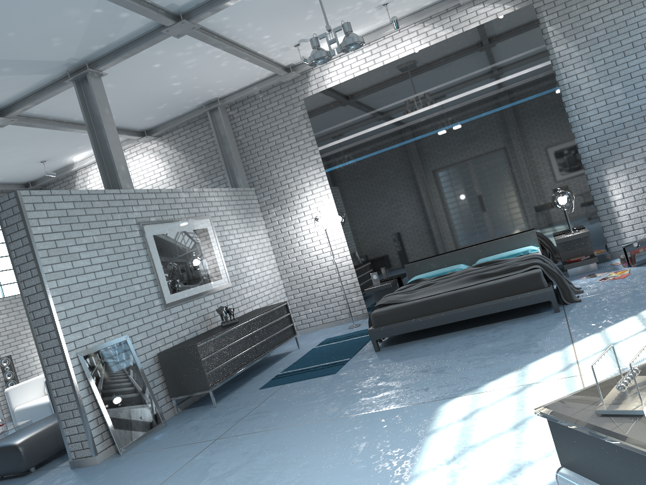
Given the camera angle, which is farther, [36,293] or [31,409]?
[31,409]

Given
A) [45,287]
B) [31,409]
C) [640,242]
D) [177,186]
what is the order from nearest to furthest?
[45,287]
[640,242]
[31,409]
[177,186]

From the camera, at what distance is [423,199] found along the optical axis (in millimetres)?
8020

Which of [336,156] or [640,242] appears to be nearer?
[640,242]

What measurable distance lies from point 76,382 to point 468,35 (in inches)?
251

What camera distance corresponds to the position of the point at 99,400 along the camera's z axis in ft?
16.4

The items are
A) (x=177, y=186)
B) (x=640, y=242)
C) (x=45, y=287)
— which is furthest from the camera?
(x=177, y=186)

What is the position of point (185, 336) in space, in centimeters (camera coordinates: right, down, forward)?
(-159, 109, 647)

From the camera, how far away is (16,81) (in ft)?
20.4

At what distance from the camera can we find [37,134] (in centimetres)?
807

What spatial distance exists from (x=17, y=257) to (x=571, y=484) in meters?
4.97

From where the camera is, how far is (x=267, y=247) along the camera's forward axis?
29.3ft

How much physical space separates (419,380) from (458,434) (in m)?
1.29

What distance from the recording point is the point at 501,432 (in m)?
3.05

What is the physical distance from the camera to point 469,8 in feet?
25.2

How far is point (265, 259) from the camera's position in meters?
8.77

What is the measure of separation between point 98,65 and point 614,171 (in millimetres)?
6478

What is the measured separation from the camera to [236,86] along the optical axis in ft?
28.3

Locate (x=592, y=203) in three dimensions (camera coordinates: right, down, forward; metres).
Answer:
(3.49, -0.50, 7.26)

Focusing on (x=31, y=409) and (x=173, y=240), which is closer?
(x=173, y=240)

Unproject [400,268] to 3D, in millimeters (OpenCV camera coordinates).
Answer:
(1137, 385, 8233)

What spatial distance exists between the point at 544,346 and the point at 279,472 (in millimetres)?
2299

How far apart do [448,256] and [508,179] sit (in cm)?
132
